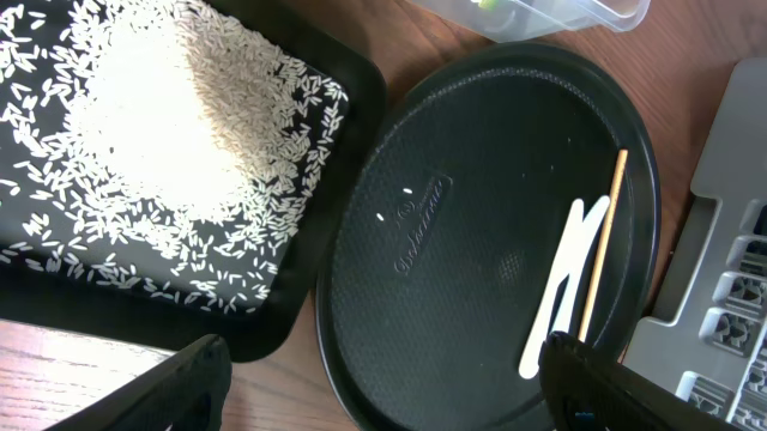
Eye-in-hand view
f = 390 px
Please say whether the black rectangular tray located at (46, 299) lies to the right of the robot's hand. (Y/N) N
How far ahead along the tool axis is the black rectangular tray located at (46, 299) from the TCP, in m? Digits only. 0.088
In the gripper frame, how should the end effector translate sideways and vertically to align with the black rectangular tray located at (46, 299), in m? 0.174 to the left, 0.054 down
